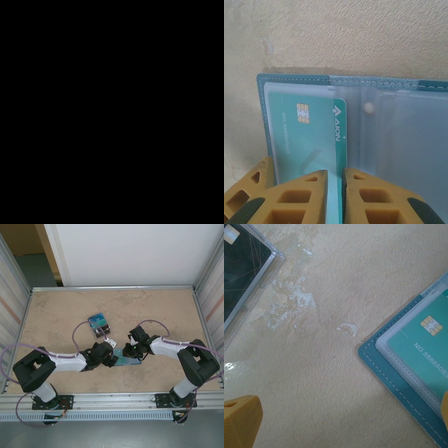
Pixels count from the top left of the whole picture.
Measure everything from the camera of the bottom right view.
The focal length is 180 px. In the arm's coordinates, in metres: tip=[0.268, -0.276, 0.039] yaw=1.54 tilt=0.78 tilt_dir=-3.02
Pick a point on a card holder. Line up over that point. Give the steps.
Card holder: pixel (401, 383)
Going straight down, the gripper lands at: (355, 400)
Offset right in the picture ≈ 0.029 m
Offset up in the picture ≈ 0.010 m
Picture right, in the arm's axes = (cos(yaw), sin(yaw)) = (cos(1.54), sin(1.54)) = (0.031, 1.000)
Picture up, in the arm's axes = (-sin(yaw), cos(yaw)) = (-1.000, 0.031)
Move = offset right * picture right + offset up * picture up = 0.029 * (0.031, 1.000) + 0.010 * (-1.000, 0.031) = (-0.009, 0.029) m
New position = tip + move = (0.268, -0.276) + (-0.009, 0.029) = (0.259, -0.247) m
Length of the move = sqrt((-0.009)^2 + 0.029^2) = 0.030 m
Lined up before moving (within 0.02 m)? 0.030 >= 0.02, so no
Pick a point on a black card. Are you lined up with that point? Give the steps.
Black card: pixel (229, 285)
Going straight down, the gripper lands at: (355, 400)
Offset right in the picture ≈ -0.089 m
Offset up in the picture ≈ 0.079 m
Picture right, in the arm's axes = (cos(yaw), sin(yaw)) = (cos(1.54), sin(1.54)) = (0.031, 1.000)
Picture up, in the arm's axes = (-sin(yaw), cos(yaw)) = (-1.000, 0.031)
Move = offset right * picture right + offset up * picture up = -0.089 * (0.031, 1.000) + 0.079 * (-1.000, 0.031) = (-0.082, -0.087) m
New position = tip + move = (0.268, -0.276) + (-0.082, -0.087) = (0.186, -0.363) m
Length of the move = sqrt((-0.082)^2 + (-0.087)^2) = 0.120 m
Lined up (within 0.02 m)? 0.120 >= 0.02, so no
